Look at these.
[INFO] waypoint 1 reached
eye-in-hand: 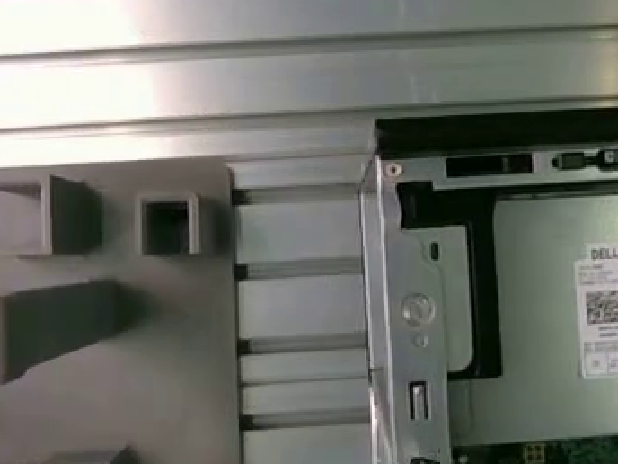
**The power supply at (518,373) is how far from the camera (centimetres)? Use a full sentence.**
The distance between the lens and the power supply at (518,373) is 21.9 cm.

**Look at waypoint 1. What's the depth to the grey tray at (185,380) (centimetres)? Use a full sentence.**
The range from the camera to the grey tray at (185,380) is 37.5 cm.

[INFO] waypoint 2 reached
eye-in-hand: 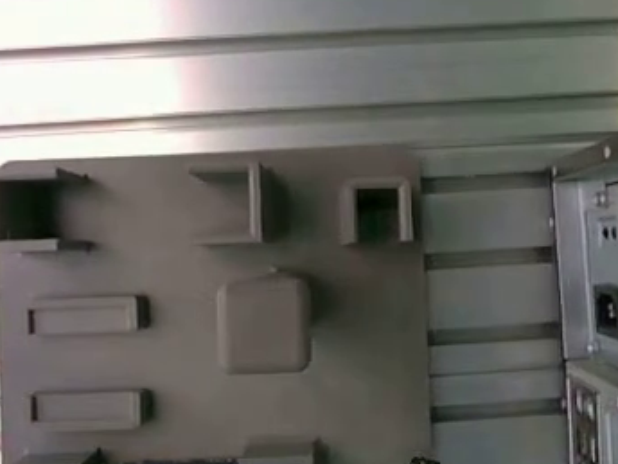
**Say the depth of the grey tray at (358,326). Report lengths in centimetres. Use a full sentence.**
The scene depth at the grey tray at (358,326) is 36.3 cm.

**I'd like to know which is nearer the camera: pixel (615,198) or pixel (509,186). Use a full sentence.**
The nearer to the camera, of pixel (615,198) and pixel (509,186), is pixel (615,198).

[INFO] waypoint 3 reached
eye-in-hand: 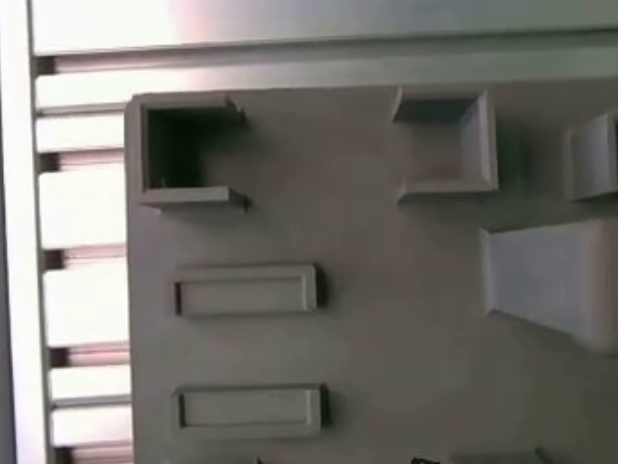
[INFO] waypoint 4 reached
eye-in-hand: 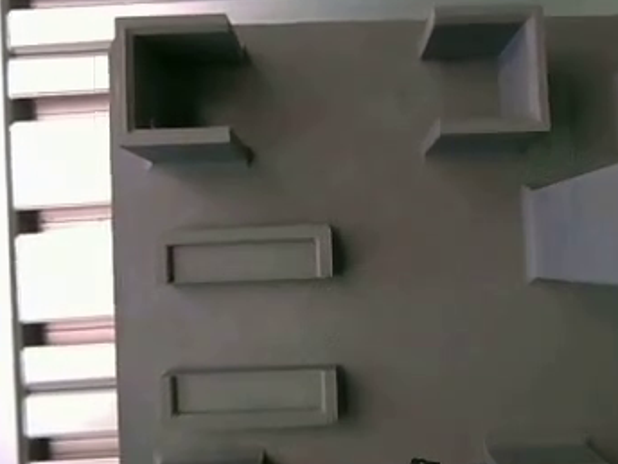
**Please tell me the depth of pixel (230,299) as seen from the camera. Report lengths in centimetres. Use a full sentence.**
The camera sees pixel (230,299) at a depth of 24.4 cm.

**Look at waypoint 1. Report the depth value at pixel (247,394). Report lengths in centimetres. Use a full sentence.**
From the lens, pixel (247,394) is about 38.0 cm away.

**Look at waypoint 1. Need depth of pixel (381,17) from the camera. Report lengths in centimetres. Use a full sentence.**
The picture puts pixel (381,17) at a depth of 38.1 cm.

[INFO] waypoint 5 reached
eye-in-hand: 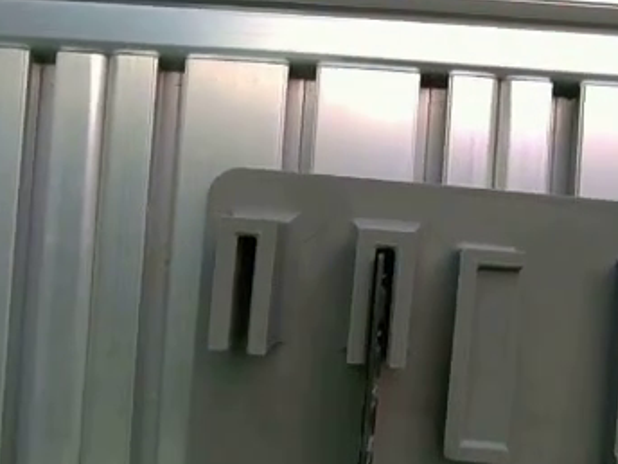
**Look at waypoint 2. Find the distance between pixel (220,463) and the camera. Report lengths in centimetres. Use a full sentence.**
Relative to the camera, pixel (220,463) sits at a depth of 35.4 cm.

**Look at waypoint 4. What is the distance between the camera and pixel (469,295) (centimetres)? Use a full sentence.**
Along the camera's viewing axis, pixel (469,295) is 24.2 cm out.

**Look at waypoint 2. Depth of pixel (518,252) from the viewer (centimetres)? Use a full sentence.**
The scene depth at pixel (518,252) is 36.9 cm.

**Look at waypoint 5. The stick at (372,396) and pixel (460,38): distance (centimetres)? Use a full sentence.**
The stick at (372,396) and pixel (460,38) are 10.8 cm apart.

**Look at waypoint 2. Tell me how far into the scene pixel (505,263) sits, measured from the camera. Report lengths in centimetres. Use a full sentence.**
The distance between the lens and pixel (505,263) is 36.9 cm.

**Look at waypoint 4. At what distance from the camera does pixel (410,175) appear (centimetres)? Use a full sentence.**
The scene depth at pixel (410,175) is 24.3 cm.

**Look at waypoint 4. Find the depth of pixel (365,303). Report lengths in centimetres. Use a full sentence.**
Seen from the camera, pixel (365,303) lies at a depth of 24.2 cm.

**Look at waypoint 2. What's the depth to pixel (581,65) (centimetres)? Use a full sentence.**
Along the camera's viewing axis, pixel (581,65) is 36.8 cm out.

